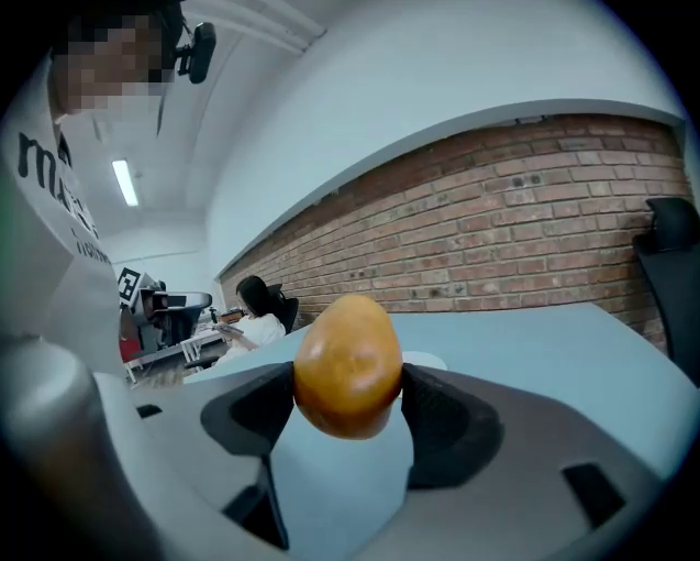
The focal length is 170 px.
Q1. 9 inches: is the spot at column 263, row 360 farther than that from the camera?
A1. Yes

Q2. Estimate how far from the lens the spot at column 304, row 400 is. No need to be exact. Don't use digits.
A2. Three inches

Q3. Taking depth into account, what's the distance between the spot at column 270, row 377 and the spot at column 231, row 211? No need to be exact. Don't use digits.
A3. Eighty-eight inches

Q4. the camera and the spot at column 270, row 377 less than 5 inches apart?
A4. Yes

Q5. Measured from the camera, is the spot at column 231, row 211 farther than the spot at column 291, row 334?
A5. Yes

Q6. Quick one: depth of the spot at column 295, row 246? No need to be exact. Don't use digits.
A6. Forty-five inches

